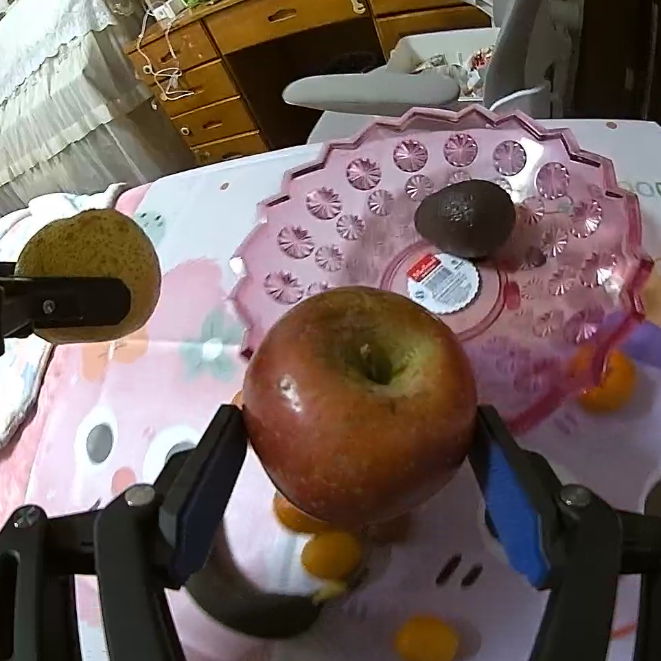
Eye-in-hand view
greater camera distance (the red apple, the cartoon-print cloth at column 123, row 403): cartoon-print cloth
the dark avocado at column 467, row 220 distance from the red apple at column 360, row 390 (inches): 8
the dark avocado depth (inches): 11
